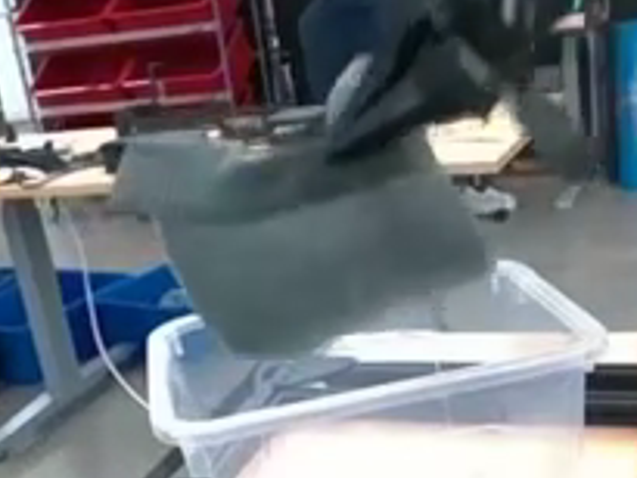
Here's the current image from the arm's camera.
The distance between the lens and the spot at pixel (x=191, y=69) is 535.0 centimeters.
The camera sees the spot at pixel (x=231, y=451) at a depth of 51.8 centimeters.
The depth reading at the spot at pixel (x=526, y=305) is 65.4 centimeters.
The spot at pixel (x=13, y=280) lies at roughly 357.4 centimeters from the camera.
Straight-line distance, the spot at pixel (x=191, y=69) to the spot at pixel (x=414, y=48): 496.3 centimeters.
